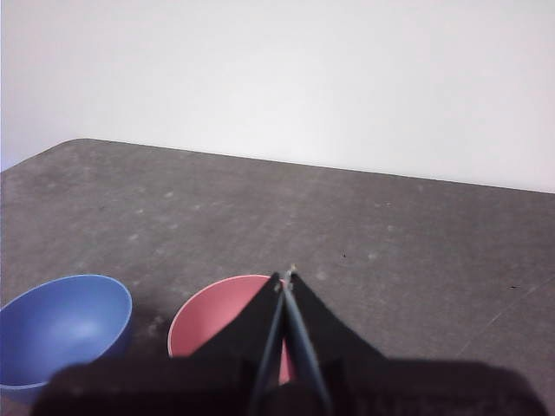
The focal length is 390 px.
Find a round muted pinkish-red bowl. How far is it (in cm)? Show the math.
Pixel: (212, 307)
Opposite edges: (168, 344), (253, 274)
Apparent size = √((253 - 168)² + (344 - 274)²) = 110 px
True size ≈ 11.6 cm
Depth = focal length × true size / apparent size = 390 × 11.6 / 110 = 41.1 cm
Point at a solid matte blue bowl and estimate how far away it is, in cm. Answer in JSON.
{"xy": [72, 320], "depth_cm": 46.0}
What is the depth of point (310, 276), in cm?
54.8
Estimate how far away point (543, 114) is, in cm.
66.0
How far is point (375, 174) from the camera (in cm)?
80.3
